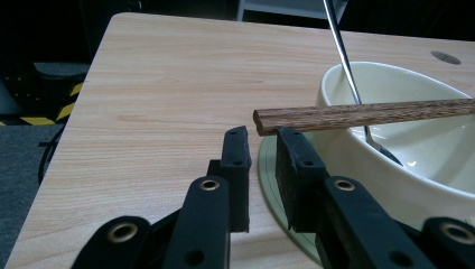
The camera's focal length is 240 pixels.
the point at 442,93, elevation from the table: 0.07m
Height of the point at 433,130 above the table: 0.04m
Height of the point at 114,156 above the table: 0.00m
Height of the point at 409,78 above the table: 0.07m
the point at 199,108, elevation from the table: 0.00m
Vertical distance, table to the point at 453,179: 0.03m
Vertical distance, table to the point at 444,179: 0.03m
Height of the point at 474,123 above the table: 0.06m
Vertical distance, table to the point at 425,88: 0.06m
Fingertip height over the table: 0.06m
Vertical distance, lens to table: 0.14m
